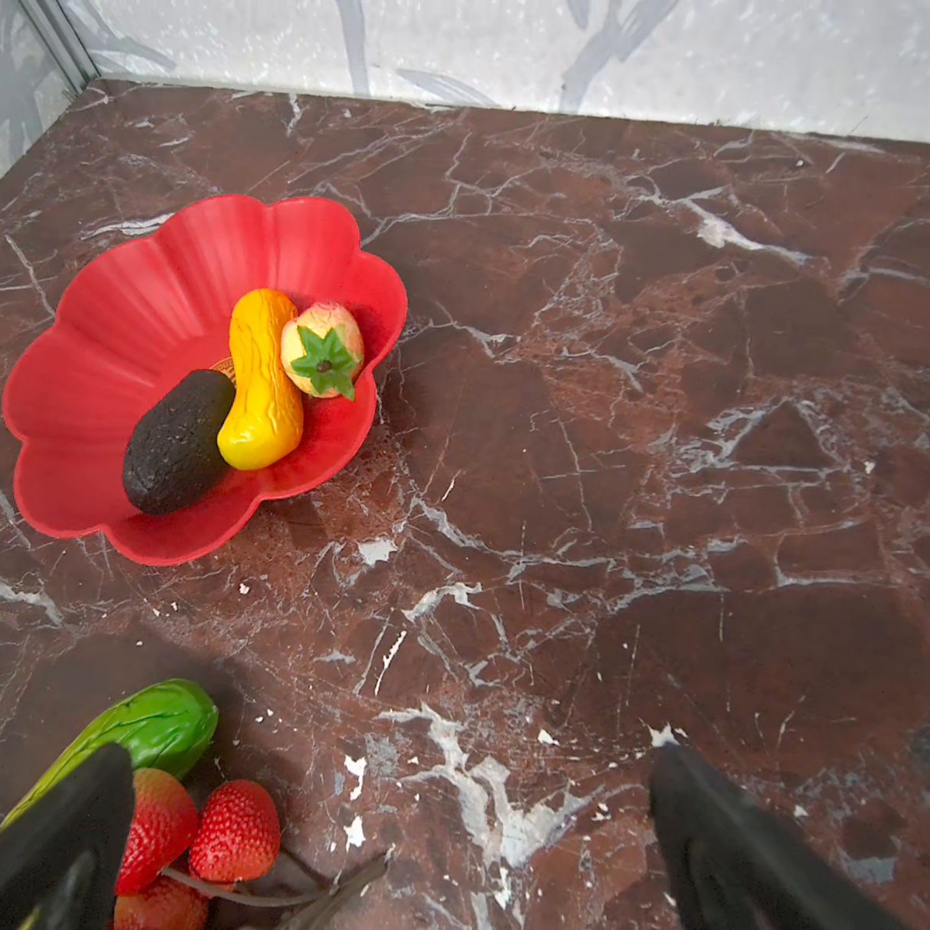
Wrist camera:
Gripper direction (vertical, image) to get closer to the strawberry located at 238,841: down.
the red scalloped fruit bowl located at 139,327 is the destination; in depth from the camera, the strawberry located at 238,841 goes farther
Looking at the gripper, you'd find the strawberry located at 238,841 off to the left in this shot.
